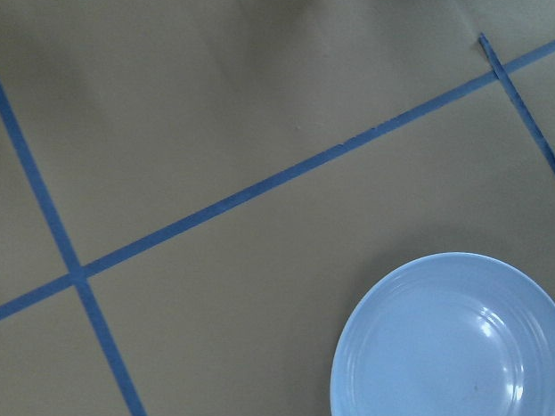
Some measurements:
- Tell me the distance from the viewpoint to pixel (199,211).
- 0.331 meters
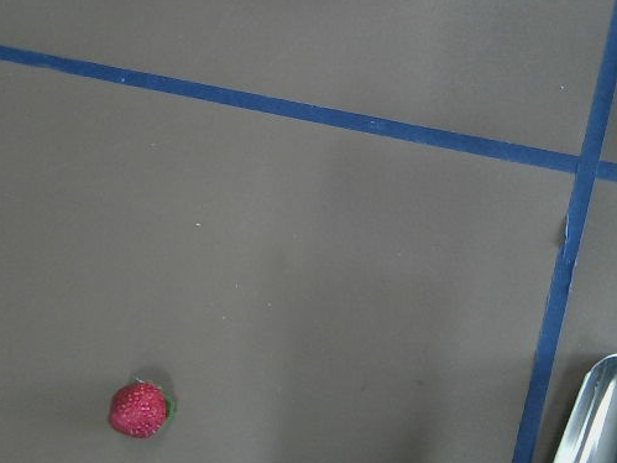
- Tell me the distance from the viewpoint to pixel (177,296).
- 0.357 meters
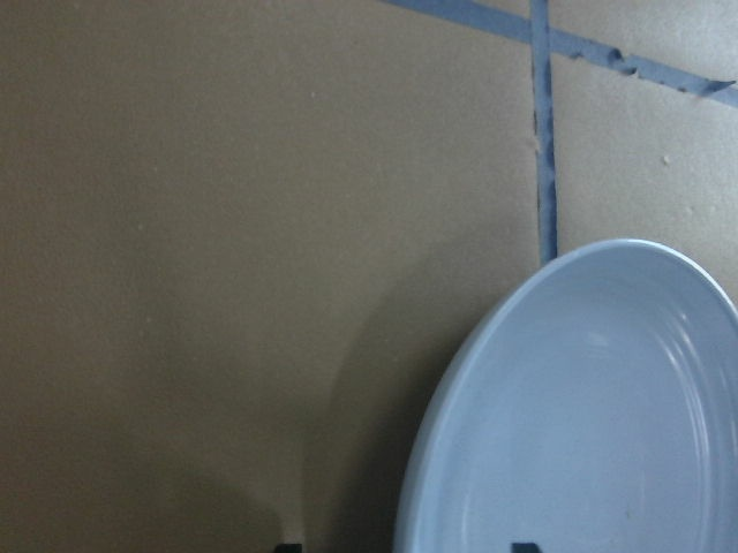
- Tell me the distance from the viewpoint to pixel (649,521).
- 0.221 meters
